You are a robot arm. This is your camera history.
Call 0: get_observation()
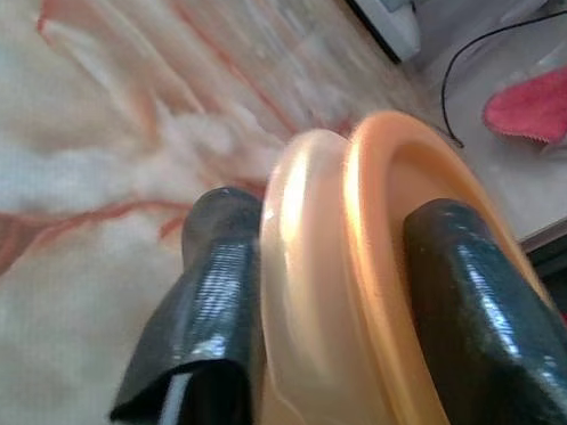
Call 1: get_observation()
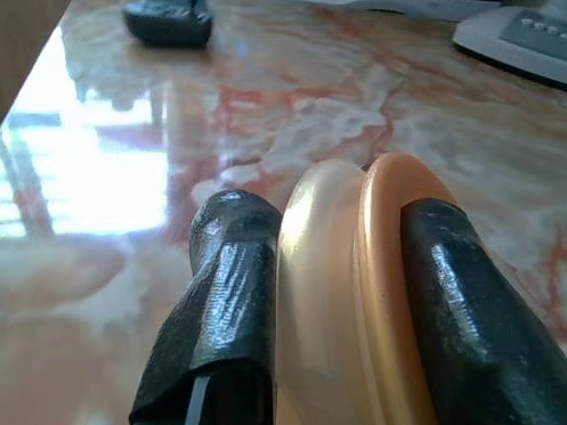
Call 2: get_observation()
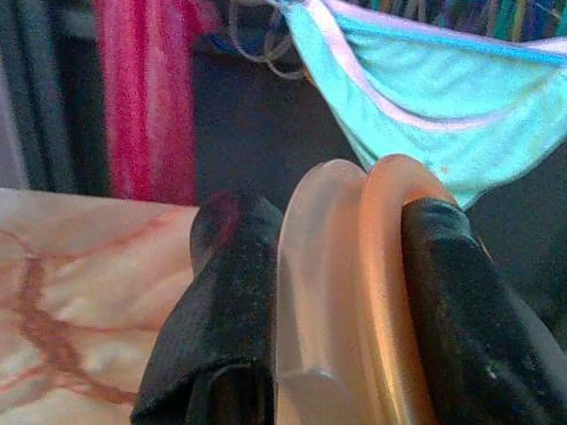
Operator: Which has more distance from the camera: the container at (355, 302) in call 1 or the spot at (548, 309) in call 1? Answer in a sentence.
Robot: Between the spot at (548, 309) in call 1 and the container at (355, 302) in call 1, the object deeper in the scene is the spot at (548, 309) in call 1.
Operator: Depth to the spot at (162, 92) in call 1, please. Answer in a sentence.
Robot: Relative to the camera, the spot at (162, 92) in call 1 sits at a depth of 0.415 metres.
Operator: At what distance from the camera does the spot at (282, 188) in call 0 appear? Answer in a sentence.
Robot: The z-distance from the camera to the spot at (282, 188) in call 0 is 0.082 metres.
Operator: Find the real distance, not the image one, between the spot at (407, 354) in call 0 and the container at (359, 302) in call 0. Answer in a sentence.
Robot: Measured point to point, the spot at (407, 354) in call 0 and the container at (359, 302) in call 0 are 0.010 metres apart.
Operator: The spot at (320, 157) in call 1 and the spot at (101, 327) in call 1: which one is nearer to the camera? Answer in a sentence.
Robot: Depth-wise, of the spot at (320, 157) in call 1 and the spot at (101, 327) in call 1, the nearer is the spot at (101, 327) in call 1.
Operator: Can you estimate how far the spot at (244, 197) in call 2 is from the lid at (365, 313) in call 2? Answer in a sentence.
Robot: Measured in 3D, the distance from the lid at (365, 313) in call 2 to the spot at (244, 197) in call 2 is 0.037 metres.
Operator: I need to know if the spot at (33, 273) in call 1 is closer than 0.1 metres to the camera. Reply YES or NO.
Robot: NO.
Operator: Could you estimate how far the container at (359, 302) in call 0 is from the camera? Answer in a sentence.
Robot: Measured from the camera, the container at (359, 302) in call 0 is 0.068 metres away.
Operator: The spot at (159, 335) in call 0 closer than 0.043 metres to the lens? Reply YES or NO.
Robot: NO.
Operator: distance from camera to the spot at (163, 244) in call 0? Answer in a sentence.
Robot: The camera is separated from the spot at (163, 244) in call 0 by 0.137 metres.
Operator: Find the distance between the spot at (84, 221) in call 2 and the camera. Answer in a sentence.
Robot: The scene depth at the spot at (84, 221) in call 2 is 0.295 metres.
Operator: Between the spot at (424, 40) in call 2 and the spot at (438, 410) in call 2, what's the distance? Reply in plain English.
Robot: Straight-line distance, the spot at (424, 40) in call 2 to the spot at (438, 410) in call 2: 0.387 metres.
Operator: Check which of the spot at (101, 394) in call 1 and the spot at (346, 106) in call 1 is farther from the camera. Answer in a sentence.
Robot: When the spot at (101, 394) in call 1 and the spot at (346, 106) in call 1 are compared by camera distance, the farther is the spot at (346, 106) in call 1.
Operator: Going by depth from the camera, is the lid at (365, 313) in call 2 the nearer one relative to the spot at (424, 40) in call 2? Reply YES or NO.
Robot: YES.
